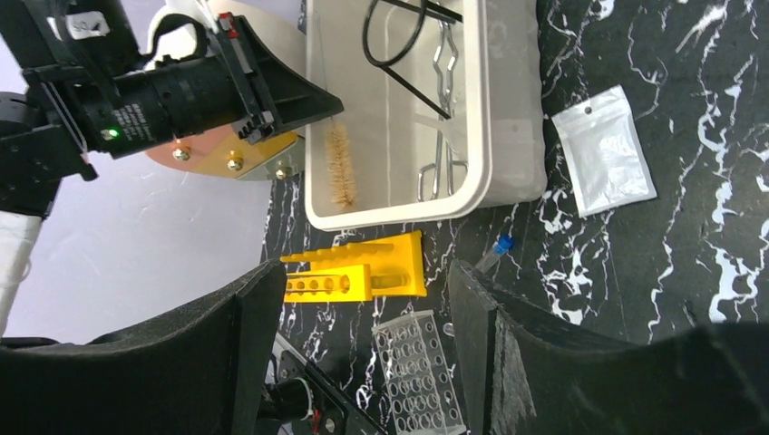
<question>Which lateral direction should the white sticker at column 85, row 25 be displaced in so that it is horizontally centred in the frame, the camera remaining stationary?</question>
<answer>right</answer>
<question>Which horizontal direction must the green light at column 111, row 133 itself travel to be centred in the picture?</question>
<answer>right</answer>
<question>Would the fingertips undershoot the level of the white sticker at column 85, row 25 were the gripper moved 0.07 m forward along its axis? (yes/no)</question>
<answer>Yes.</answer>
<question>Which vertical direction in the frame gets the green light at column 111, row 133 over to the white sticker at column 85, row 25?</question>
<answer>up</answer>
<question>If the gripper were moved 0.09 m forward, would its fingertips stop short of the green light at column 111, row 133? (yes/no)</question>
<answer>Yes.</answer>
